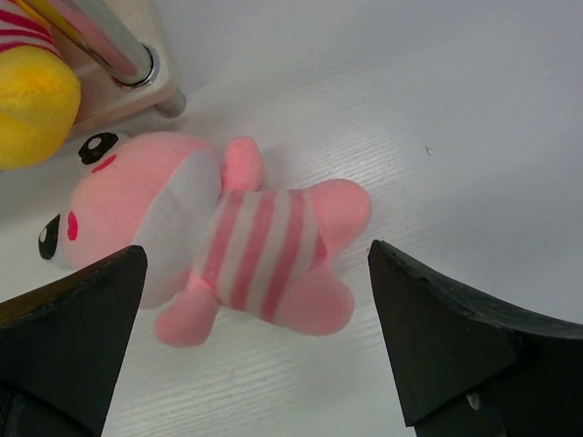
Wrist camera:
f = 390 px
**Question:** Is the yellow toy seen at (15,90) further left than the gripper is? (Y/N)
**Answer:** Y.

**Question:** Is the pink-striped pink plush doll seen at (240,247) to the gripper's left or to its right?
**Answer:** From what I can see, left.

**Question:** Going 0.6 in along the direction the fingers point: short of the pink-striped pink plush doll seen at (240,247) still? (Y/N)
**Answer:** Y.

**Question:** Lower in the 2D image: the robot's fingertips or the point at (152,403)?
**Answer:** In the 2D image, the point at (152,403) appears lower than the robot's fingertips.

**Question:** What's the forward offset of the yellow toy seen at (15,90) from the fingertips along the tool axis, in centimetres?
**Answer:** 5.6 cm more.

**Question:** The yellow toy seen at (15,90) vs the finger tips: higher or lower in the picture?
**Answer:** In the picture, the yellow toy seen at (15,90) appears higher than the finger tips.

